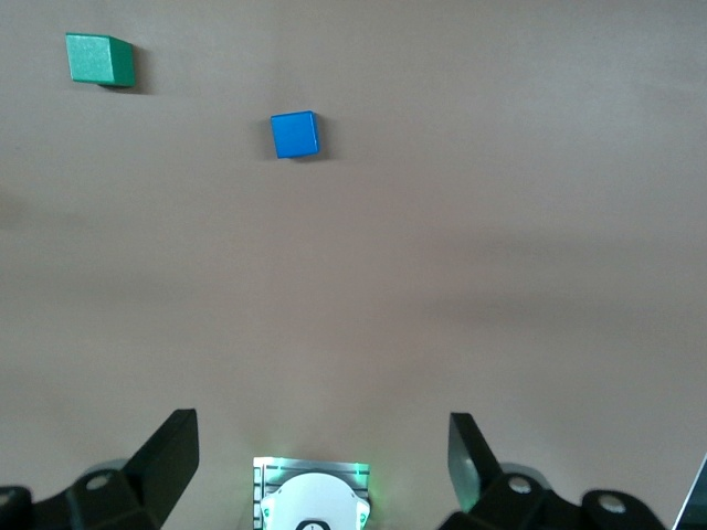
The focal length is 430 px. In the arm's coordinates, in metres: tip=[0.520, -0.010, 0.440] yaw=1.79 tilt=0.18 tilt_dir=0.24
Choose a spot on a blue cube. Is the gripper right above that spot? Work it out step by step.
Blue cube: at (294, 136)
Going straight down, the gripper lands at: (343, 216)
Offset right in the picture ≈ -0.056 m
Offset up in the picture ≈ 0.107 m
Picture right, in the arm's axes = (cos(yaw), sin(yaw)) = (cos(1.79), sin(1.79)) = (-0.217, 0.976)
Picture up, in the arm's axes = (-sin(yaw), cos(yaw)) = (-0.976, -0.217)
Move = offset right × picture right + offset up × picture up = -0.056 × (-0.217, 0.976) + 0.107 × (-0.976, -0.217) = (-0.092, -0.078) m
New position = tip + move = (0.520, -0.010) + (-0.092, -0.078) = (0.428, -0.088) m
Distance to move = √((-0.092)² + (-0.078)²) = 0.121 m
Lined up (within 0.02 m)? 0.121 ≥ 0.02, so no
